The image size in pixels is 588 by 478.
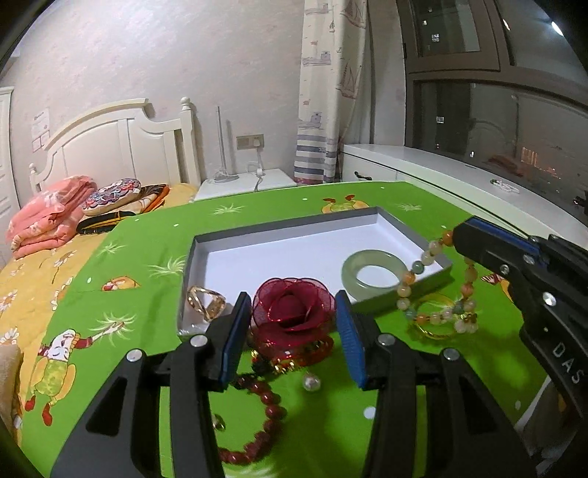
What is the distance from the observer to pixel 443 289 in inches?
8.81

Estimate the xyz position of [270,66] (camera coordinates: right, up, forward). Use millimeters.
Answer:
(-144, 1121, 1124)

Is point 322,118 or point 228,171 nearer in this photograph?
point 322,118

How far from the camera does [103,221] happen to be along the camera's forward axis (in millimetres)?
803

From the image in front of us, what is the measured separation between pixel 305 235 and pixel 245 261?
0.328 ft

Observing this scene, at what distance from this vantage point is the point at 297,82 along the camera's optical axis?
1218mm

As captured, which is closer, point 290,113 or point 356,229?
point 356,229

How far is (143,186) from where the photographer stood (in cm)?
123.1

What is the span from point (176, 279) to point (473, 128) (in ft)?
3.911

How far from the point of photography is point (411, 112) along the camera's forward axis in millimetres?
935

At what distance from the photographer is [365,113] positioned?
0.928 meters

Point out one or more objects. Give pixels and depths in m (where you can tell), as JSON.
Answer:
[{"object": "jade bangle", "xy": [371, 274]}, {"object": "red mesh rose", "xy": [294, 305]}, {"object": "white tray", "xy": [287, 250], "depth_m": 0.307}, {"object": "green counter", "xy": [129, 265], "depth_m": 0.290}, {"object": "red bead bracelet", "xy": [257, 423]}]

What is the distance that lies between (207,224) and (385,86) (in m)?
1.089

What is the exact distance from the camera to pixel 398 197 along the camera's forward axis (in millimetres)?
487

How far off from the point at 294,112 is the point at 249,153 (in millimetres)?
407

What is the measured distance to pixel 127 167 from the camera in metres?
1.137

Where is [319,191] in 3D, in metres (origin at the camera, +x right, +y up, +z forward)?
(0.062, 0.117, 0.520)

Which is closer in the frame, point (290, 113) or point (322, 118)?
point (322, 118)
